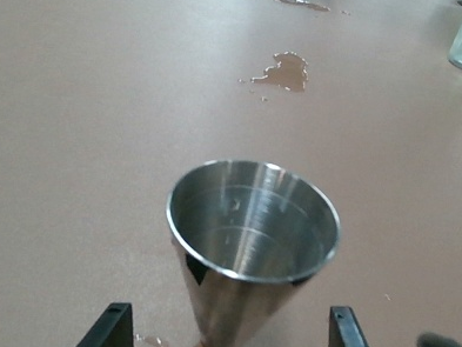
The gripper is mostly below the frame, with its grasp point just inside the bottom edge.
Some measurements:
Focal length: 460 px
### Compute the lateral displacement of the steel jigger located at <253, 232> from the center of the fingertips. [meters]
0.009 meters right

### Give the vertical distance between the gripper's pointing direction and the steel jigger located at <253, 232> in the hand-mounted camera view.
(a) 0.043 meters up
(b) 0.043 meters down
a

